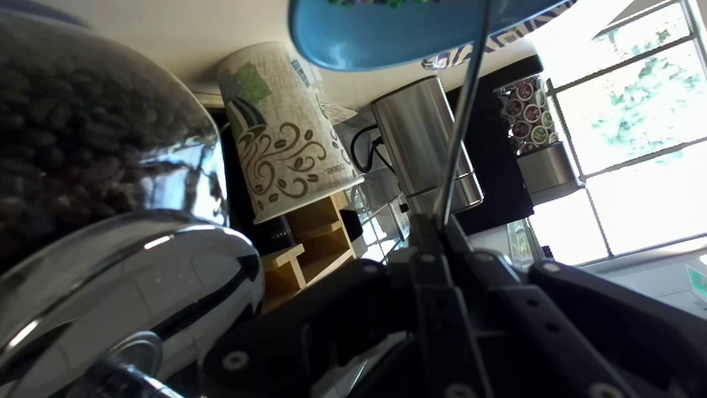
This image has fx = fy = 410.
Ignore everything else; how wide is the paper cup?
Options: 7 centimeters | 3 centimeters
7 centimeters
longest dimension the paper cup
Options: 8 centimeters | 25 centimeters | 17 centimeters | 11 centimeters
11 centimeters
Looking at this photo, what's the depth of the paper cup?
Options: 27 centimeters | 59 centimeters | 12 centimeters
27 centimeters
